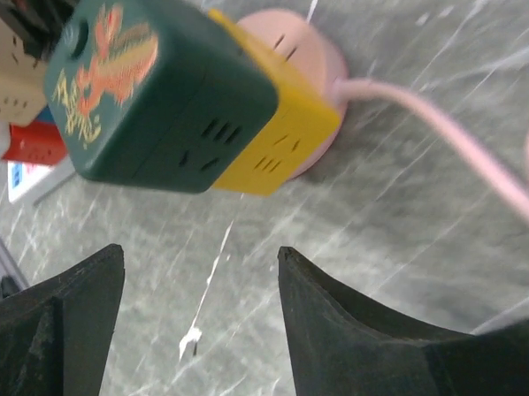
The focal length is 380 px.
Should the camera pan right to bring the dark green cube at (162, 96) to the centre of the shot?
Answer:
no
If both were the same real size, which would look bigger in the photo: the dark green cube at (162, 96) or the pink round socket?
Answer:
the dark green cube
Switching sharp focus from the pink round socket to the dark green cube at (162, 96), should the focus distance move nearer or farther?
Answer:
nearer
If you cut out the dark green cube at (162, 96) and the pink round socket and pasted them in a row reversing their left-to-right order, which would be leftmost, the dark green cube at (162, 96) or the pink round socket?
Answer:
the pink round socket
If the items were listed from top to bottom as they appear in the image, would the dark green cube at (162, 96) come after the pink round socket?
Answer:
yes
